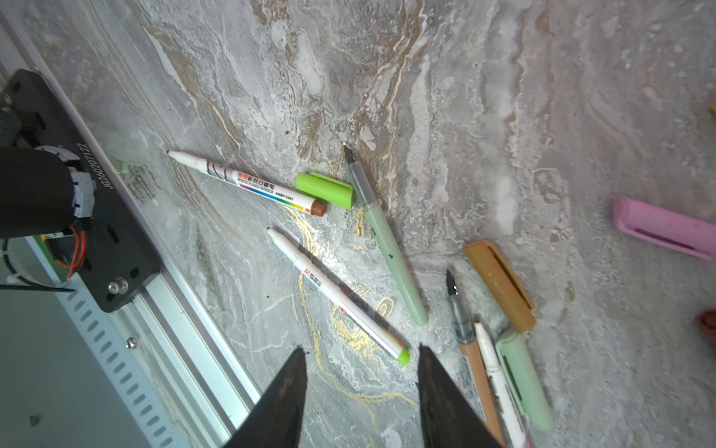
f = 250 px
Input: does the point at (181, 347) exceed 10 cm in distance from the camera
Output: yep
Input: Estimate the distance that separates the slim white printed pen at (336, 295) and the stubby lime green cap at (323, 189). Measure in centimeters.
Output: Taking depth into account, the slim white printed pen at (336, 295) and the stubby lime green cap at (323, 189) are 6.8 cm apart.
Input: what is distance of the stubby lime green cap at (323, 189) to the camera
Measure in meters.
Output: The stubby lime green cap at (323, 189) lies at roughly 0.167 m from the camera.
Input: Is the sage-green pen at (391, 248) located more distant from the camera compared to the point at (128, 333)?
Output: nope
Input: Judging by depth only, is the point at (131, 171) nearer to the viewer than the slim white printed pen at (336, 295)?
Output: nope
